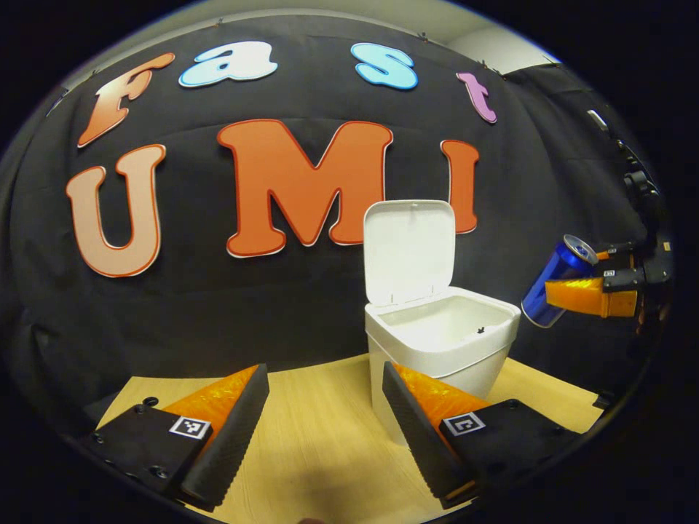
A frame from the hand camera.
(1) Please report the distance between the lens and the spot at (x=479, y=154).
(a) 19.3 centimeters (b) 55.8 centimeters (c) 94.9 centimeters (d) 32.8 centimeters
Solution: b
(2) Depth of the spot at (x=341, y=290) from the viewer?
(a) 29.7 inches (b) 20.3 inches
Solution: b
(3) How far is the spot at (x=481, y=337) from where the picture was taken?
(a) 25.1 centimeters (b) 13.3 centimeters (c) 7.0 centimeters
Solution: a
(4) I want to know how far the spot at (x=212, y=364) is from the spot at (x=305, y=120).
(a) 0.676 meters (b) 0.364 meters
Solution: a
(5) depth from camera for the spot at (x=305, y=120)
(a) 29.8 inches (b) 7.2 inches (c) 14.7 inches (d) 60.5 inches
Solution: c
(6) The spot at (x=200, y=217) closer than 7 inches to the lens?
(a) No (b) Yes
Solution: a
